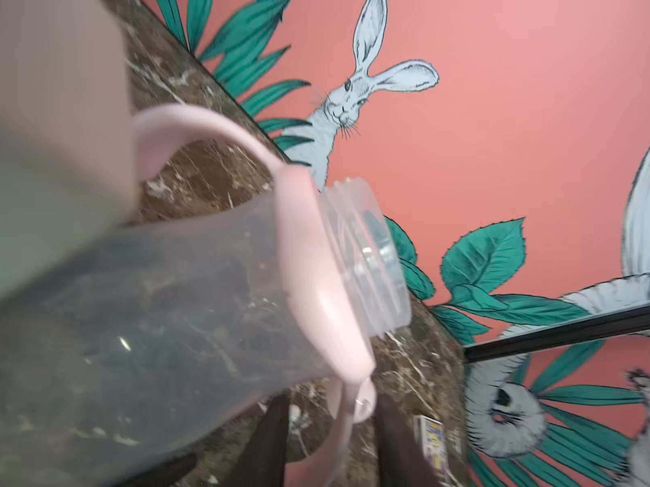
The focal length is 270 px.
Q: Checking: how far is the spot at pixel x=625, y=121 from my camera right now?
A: 16.0 in
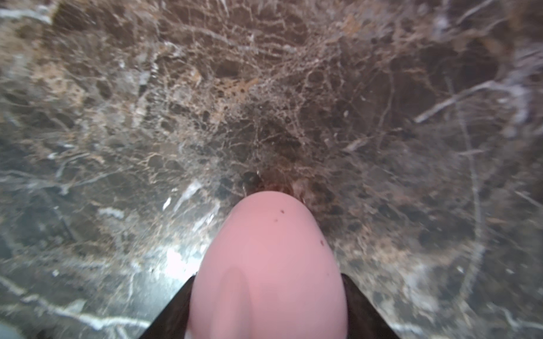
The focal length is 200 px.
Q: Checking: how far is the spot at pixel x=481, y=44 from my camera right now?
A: 4.2 in
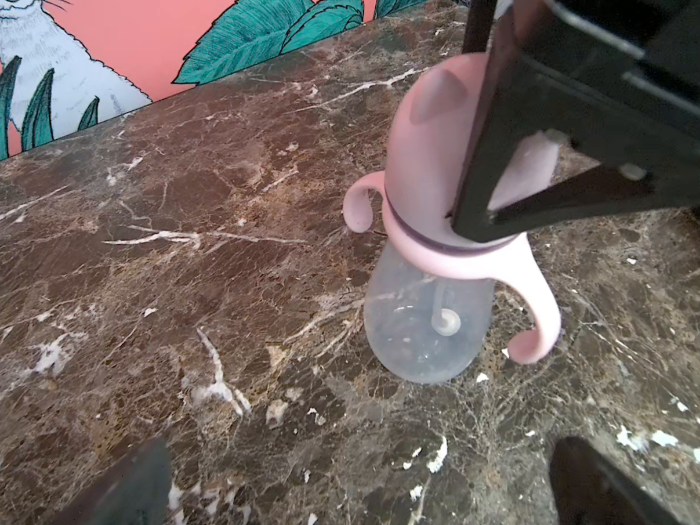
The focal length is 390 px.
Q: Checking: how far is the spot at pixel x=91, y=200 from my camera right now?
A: 14.1 in
